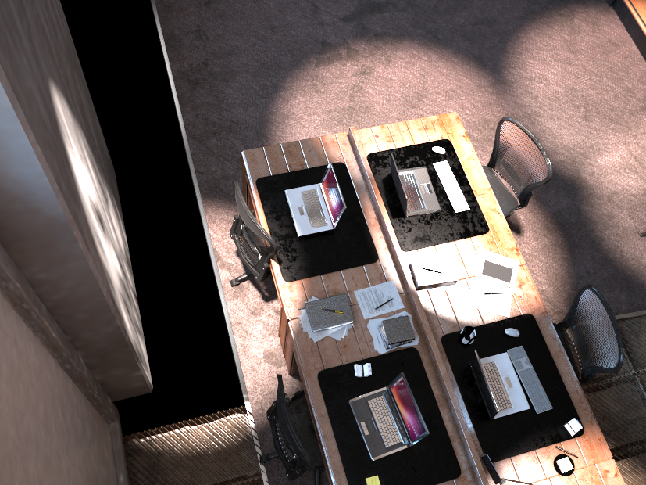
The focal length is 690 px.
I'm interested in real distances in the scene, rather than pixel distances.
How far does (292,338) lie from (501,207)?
80.4 inches

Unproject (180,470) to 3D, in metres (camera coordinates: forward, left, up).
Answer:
(4.76, 0.98, -1.56)

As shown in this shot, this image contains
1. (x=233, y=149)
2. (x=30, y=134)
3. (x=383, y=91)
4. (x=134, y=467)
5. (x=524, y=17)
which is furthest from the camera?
(x=524, y=17)

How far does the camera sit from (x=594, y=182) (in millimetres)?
6180

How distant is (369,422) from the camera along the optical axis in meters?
4.26

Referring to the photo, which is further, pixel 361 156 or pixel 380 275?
pixel 361 156

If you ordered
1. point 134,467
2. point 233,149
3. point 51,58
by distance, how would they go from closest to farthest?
point 51,58 < point 134,467 < point 233,149

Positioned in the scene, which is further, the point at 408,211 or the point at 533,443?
the point at 408,211

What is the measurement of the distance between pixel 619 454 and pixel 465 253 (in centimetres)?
189

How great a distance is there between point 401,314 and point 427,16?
3.62 meters

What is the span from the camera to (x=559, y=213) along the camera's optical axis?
5.99 m

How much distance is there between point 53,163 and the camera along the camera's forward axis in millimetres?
2501

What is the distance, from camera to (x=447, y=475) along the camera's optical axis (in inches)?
164

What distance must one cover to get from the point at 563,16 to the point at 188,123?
4.00 metres

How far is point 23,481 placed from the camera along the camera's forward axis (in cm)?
248

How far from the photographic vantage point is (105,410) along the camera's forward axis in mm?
4482

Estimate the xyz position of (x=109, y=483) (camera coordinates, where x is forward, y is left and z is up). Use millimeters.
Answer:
(4282, 1316, -1483)

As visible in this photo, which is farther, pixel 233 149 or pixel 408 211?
pixel 233 149

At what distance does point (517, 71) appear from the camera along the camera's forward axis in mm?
6703

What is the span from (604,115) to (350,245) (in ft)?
10.6

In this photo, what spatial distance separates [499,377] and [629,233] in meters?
2.35

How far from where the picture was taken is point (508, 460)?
4258 mm

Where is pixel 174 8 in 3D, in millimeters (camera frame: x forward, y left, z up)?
(6679, 1433, 2259)
